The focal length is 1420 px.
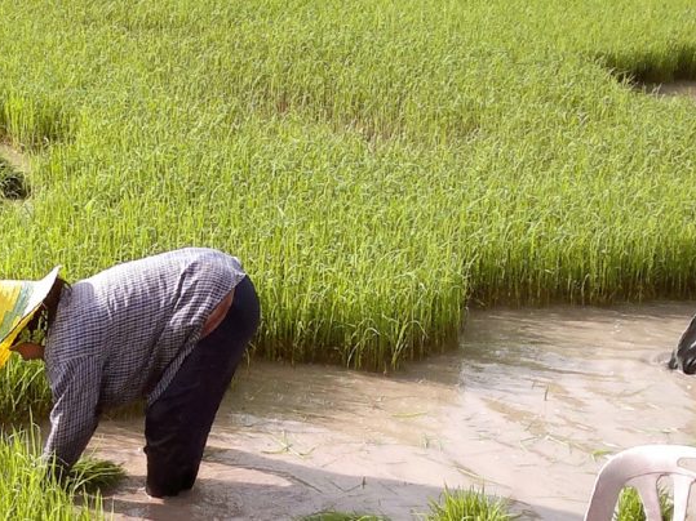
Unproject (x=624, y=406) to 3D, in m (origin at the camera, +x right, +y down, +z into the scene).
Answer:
(0.87, 0.47, 4.66)

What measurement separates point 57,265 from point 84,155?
5.55 feet

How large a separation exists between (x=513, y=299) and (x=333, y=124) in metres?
2.56

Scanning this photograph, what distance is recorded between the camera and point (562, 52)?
32.3 ft

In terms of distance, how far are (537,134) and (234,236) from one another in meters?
2.63

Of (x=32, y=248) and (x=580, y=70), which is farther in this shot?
(x=580, y=70)

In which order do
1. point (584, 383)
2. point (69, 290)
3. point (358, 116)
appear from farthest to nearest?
point (358, 116)
point (584, 383)
point (69, 290)

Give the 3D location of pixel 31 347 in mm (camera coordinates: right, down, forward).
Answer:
(-735, 204, 3240)

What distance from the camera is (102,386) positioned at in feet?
11.0

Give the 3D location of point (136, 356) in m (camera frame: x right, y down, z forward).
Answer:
(-0.50, 0.23, 3.35)

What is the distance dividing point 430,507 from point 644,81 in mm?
7510

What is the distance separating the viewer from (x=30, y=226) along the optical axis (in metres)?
5.36

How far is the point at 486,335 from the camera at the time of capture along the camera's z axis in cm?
526

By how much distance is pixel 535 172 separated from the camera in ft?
22.1

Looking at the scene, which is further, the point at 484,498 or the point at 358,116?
the point at 358,116

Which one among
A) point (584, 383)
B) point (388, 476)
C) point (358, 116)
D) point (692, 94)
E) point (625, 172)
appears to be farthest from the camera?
point (692, 94)

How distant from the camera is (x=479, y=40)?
1008cm

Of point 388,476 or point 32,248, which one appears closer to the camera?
point 388,476

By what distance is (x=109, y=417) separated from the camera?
4213mm

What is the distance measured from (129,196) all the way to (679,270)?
2.23m

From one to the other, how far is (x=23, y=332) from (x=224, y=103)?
461cm

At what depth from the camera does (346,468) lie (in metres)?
4.02

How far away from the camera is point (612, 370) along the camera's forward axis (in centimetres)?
498
